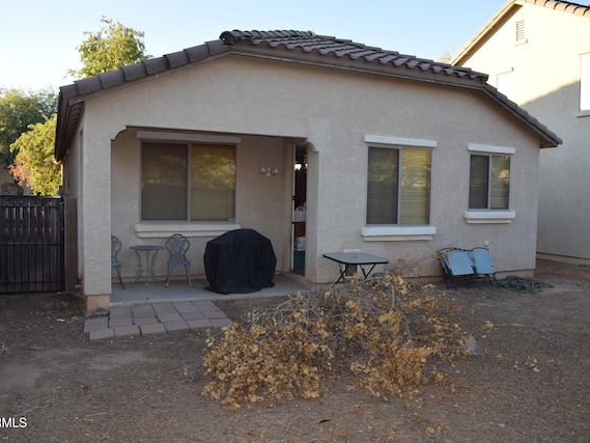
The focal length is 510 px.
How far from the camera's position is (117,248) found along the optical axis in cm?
841

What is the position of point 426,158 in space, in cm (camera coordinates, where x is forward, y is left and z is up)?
(959, -247, 119)

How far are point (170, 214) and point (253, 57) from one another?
319cm

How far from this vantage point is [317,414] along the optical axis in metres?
4.10

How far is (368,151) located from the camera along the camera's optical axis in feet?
29.3

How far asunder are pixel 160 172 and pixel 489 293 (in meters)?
6.38

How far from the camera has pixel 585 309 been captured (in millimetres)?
8329

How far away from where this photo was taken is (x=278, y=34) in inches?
362

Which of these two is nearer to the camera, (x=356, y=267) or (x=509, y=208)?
(x=356, y=267)

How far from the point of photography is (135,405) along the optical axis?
420 cm

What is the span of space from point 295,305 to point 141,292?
3620 mm

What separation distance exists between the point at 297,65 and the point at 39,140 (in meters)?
17.6

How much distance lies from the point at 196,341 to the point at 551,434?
12.2 ft

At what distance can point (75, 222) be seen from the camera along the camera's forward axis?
8.64 meters

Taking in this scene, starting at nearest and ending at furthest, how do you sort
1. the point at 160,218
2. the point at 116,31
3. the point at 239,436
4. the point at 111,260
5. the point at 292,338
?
the point at 239,436, the point at 292,338, the point at 111,260, the point at 160,218, the point at 116,31

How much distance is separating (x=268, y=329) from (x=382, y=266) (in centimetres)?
468

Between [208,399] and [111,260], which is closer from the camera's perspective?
[208,399]

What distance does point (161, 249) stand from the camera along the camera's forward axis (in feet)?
28.2

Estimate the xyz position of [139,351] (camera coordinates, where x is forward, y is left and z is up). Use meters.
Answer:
(5.58, 1.72, -1.43)

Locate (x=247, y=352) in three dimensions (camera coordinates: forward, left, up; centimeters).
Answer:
(456, 43, -117)

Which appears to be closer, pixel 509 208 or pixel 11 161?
pixel 509 208

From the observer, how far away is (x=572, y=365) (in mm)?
5475

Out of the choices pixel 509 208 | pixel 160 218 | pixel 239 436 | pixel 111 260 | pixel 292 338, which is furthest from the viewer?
pixel 509 208
